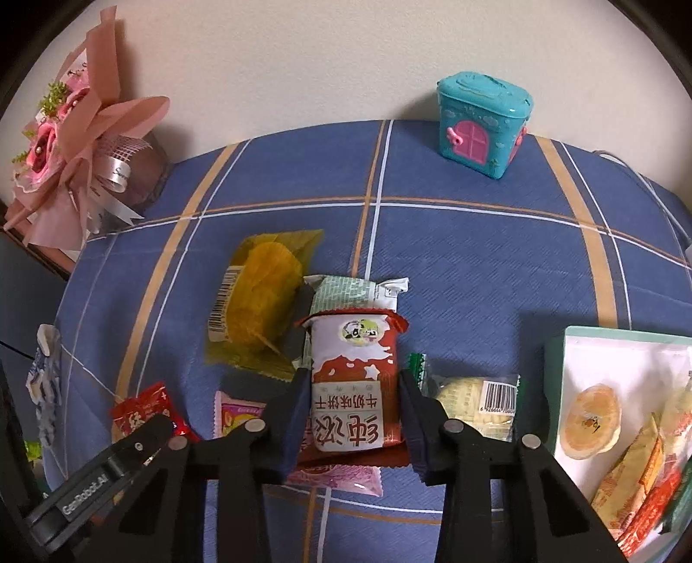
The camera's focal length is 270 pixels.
Prompt: Any idea how far the red-and-white biscuit packet at pixel (353, 381) is from the pink packet at pixel (333, 477) in millimeters? Number only.
Response: 55

Prompt: What's the distance from my viewpoint to the pale green packet at pixel (346, 292) in millimeters? Number only.
Response: 158

Prompt: Report the point-to-point distance between the pale green packet at pixel (346, 292) and the teal toy house box at pixel (482, 124). Report lengths in millimeters. Number only.
Response: 181

Prompt: Camera-to-teal toy house box at pixel (482, 124) range in millimeters? Number only.
Response: 162

Prompt: Estimate the camera's range to the yellow packet at pixel (262, 303). Report lengths in millimeters. Number only.
Response: 154

Prompt: At what distance from the camera does the pink packet at pixel (333, 477) appear in millimeters? Number only.
Response: 115

Prompt: Given point (191, 214) and the red-and-white biscuit packet at pixel (353, 381), return the one closer to the camera.
Response: red-and-white biscuit packet at pixel (353, 381)

